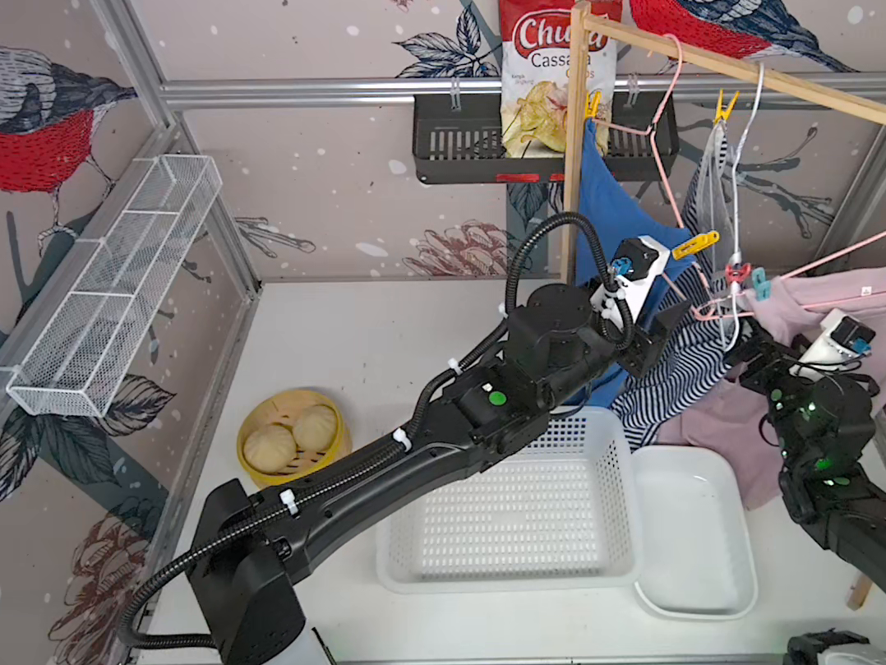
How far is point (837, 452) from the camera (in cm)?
62.4
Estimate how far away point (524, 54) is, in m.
0.861
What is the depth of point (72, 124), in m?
0.793
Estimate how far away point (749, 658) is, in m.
0.804
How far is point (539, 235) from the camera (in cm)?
46.9
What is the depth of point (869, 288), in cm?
70.1
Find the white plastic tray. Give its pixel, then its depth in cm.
(689, 550), 87.9 cm
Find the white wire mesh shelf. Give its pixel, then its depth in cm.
(72, 367), 70.8 cm
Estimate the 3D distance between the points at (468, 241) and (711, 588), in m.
0.764
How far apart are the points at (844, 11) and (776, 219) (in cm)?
42.4
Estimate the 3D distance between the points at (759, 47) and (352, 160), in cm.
70.5
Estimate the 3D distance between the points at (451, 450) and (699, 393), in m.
0.461
